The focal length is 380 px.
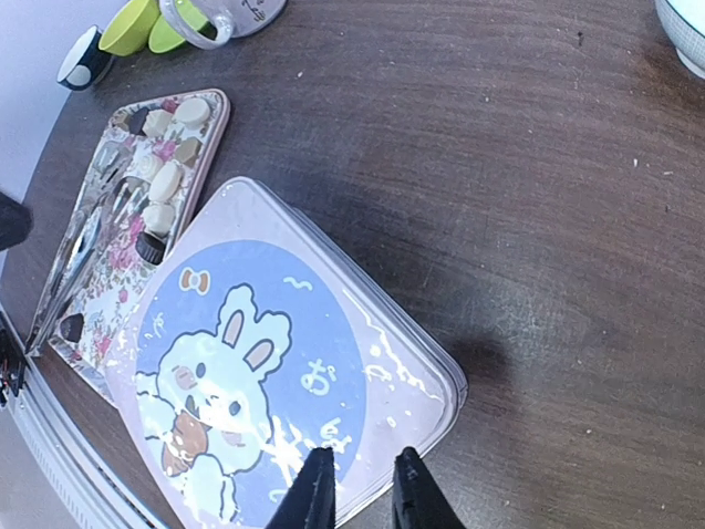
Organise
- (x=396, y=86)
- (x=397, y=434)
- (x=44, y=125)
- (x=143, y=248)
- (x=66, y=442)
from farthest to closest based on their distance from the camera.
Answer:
(x=44, y=125) > (x=66, y=442) > (x=143, y=248) > (x=396, y=86) > (x=397, y=434)

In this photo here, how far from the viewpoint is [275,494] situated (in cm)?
16.1

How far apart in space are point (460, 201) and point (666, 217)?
130mm

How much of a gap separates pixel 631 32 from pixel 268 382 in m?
0.344

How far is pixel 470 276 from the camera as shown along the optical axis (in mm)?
205

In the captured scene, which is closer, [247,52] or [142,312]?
[142,312]

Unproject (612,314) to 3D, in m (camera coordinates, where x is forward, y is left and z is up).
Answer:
(0.170, -0.142, -0.028)

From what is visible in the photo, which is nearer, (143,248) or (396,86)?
(396,86)

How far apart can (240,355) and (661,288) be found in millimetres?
235

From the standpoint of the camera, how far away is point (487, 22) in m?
0.237

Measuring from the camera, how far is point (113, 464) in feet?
0.928

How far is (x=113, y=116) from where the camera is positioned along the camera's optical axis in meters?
0.378

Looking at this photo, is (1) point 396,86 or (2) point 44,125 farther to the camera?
(2) point 44,125

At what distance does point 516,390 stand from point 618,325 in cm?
6.7

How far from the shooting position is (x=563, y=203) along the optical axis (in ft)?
0.632

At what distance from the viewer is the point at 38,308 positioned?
377mm

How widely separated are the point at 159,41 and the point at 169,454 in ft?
1.586

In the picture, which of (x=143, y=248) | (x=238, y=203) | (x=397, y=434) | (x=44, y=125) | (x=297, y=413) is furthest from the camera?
(x=44, y=125)

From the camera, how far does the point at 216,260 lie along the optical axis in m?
0.205

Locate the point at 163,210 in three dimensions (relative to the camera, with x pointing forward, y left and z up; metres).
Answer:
(0.290, 0.161, 0.045)

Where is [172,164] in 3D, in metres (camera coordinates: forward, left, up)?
(0.297, 0.159, 0.088)

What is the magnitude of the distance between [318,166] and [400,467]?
21.9 centimetres

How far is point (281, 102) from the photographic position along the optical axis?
0.291 meters
